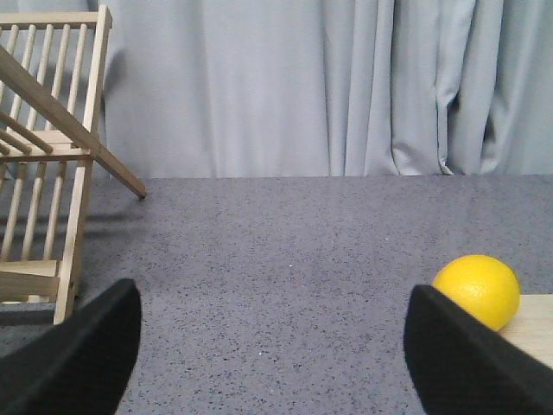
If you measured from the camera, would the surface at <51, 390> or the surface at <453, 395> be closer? The surface at <51, 390>.
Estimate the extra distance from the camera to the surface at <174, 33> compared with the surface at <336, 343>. 22.1 cm.
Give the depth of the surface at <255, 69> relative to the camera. 65.4 cm.
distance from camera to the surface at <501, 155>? 70.6 cm.
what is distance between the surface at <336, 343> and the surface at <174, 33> 47.6 cm.
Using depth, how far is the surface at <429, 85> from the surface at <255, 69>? 26.3 cm.
